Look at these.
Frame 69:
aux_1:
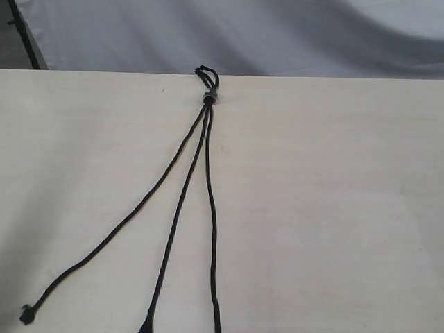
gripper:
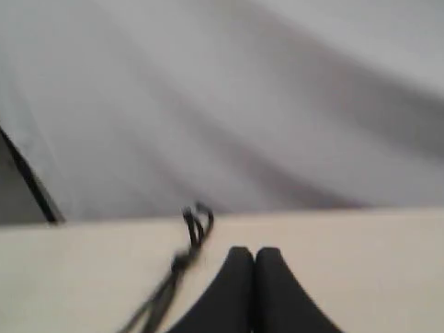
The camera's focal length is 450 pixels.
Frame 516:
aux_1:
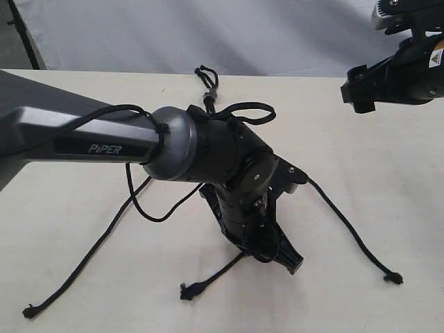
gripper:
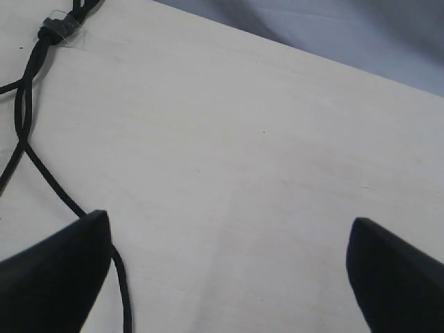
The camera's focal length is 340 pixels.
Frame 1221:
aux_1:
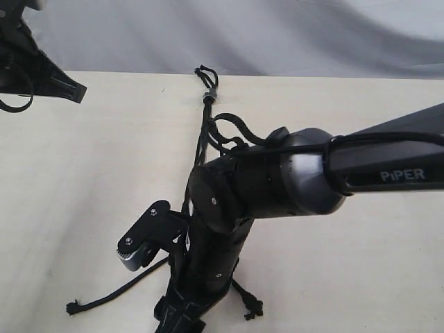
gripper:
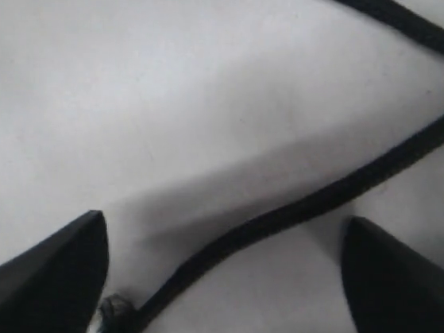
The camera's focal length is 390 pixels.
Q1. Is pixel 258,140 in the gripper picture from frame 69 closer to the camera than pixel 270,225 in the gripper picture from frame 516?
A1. No.

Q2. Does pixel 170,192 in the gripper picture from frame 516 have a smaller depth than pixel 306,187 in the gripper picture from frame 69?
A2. Yes.

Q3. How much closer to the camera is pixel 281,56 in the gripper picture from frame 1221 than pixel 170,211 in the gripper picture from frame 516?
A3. 21.5 centimetres.

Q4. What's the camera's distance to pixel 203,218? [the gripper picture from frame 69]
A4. Roughly 71.4 centimetres.

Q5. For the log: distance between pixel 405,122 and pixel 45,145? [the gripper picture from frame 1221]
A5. Roughly 11.6 centimetres.

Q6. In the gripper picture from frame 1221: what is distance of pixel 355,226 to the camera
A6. Roughly 12.2 centimetres.

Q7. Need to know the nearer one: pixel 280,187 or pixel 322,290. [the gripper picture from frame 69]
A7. Pixel 322,290.

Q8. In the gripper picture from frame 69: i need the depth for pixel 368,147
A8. Roughly 73.6 centimetres.

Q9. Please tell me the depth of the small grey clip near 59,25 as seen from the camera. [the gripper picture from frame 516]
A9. Roughly 40.0 centimetres.

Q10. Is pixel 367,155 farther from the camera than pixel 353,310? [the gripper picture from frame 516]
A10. Yes.

